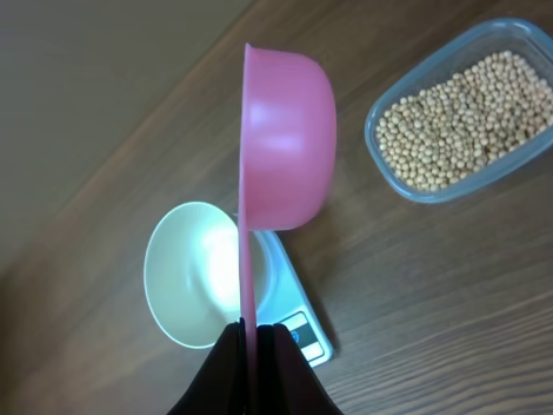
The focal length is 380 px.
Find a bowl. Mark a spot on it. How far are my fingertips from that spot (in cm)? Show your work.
Where the fingertips would meet: pixel (256, 342), depth ≈ 9.5 cm
Bowl: pixel (498, 35), depth ≈ 31.8 cm
Forward = object depth - fingertip depth = 31.8 - 9.5 = 22.3 cm
Right of the fingertips ≈ 20.3 cm
Down from the fingertips ≈ -17.5 cm
Total distance = √(forward² + right² + down²) = √(22.3² + 20.3² + (-17.5)²) = 34.9 cm
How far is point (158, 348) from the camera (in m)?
0.61
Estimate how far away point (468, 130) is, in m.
0.34
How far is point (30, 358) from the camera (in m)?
0.84
